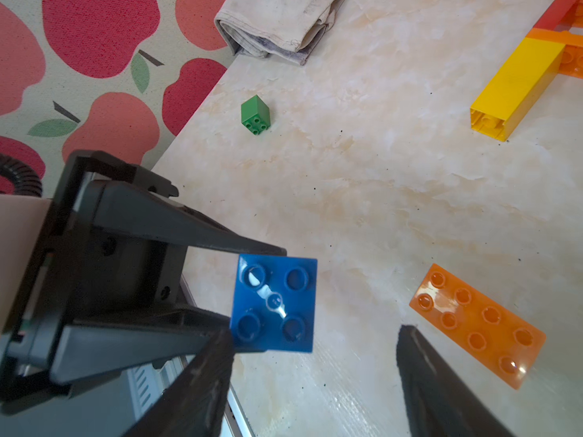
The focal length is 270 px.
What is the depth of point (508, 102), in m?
0.224
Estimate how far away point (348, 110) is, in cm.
35.0
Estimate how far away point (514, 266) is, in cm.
20.5
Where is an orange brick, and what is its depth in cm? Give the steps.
Pixel: (476, 325)
Edges: (462, 348), (492, 300)
Span in pixels = sqrt((492 - 462)^2 + (348 - 300)^2) = 57 px
Physical span ≈ 3.2 cm
Distance = focal length * physical span / span in pixels = 270 * 3.2 / 57 = 15.2 cm
